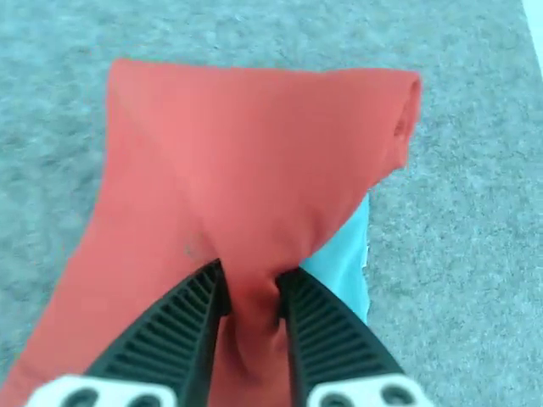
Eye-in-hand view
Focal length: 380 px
### How far are the spot at pixel (76, 19) and the spot at pixel (114, 361) from each other? (in inches) Format: JSON
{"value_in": 8.9}

### How far are the spot at pixel (494, 138) and the spot at pixel (450, 243) from each other? (in inches) Format: JSON
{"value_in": 4.2}

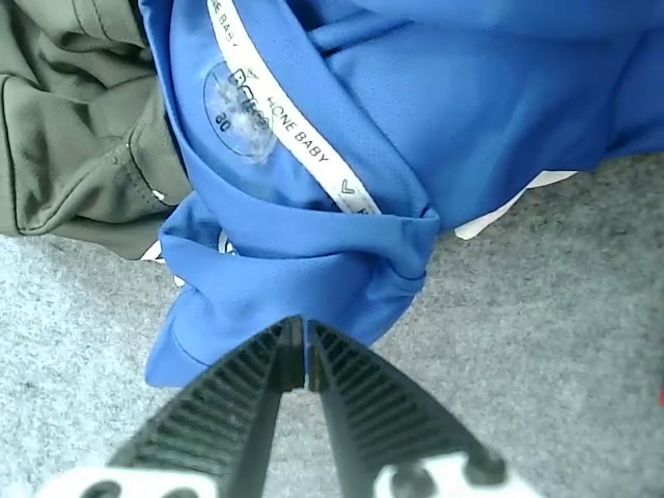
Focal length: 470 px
### How far are the spot at pixel (504, 91) and the spot at pixel (339, 168) from each other? (in inches) Format: JSON
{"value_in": 2.1}

### How far are the spot at pixel (199, 192) and the spot at pixel (232, 189) from each other? (in inches) Format: JSON
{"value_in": 0.8}

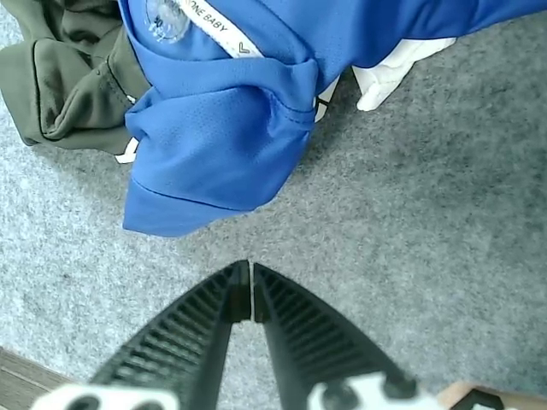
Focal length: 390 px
### How far are the spot at pixel (370, 117) and the spot at pixel (231, 387) from each other? (in inches) Format: JSON
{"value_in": 7.5}

### How far are the spot at pixel (515, 325) and the spot at pixel (391, 262) from each other? (in inches) Format: JSON
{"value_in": 2.6}

